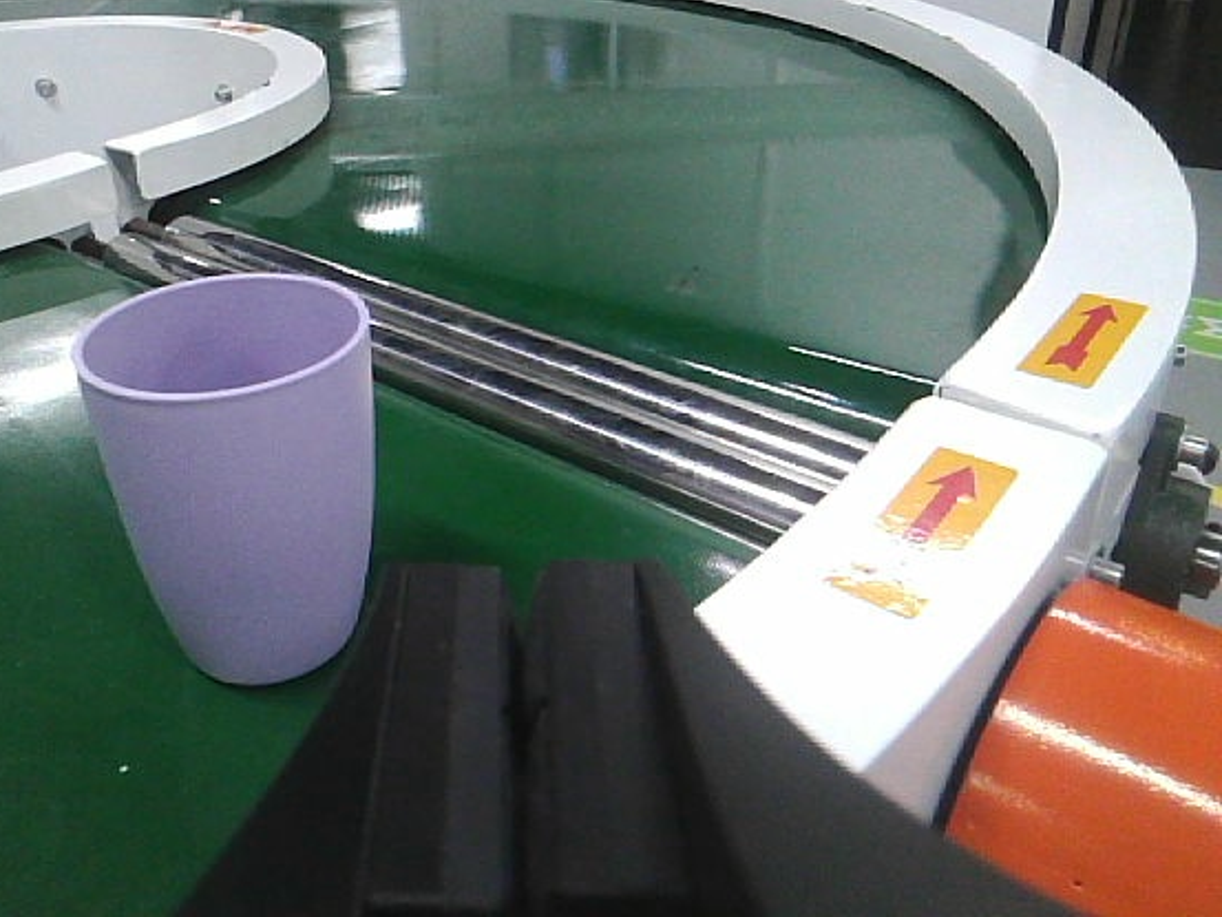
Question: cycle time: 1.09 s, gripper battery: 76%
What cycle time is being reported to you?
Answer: 1.09 s

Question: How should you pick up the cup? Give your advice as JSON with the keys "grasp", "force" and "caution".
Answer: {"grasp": "close the fingers around the sides, or pinch the wall at the open rim", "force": "gentle", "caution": "keep it upright and avoid knocking it onto the rollers"}

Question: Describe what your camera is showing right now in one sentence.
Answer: A light purple cup stands on a green conveyor belt with white side rails, near some shiny metal rollers, with my black gripper fingers at the bottom of the view and an orange cylindrical part at the lower right.

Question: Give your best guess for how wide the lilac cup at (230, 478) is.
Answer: 6.7 cm

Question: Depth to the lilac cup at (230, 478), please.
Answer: 27.0 cm

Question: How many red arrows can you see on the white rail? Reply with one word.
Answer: Two

